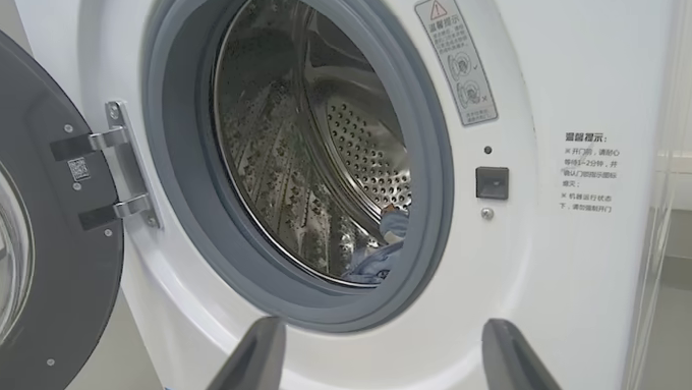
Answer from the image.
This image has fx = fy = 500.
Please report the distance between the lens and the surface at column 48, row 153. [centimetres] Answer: The depth is 50.3 cm.
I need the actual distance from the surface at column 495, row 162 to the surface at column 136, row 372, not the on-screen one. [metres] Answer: It comes to 0.910 m.
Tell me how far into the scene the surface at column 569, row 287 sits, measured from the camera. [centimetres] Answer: It's 31.2 cm away.
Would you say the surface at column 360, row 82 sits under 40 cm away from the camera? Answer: Nope.
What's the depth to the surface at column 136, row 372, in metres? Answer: 0.978 m or so.
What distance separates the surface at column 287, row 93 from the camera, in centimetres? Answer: About 83.2 cm.
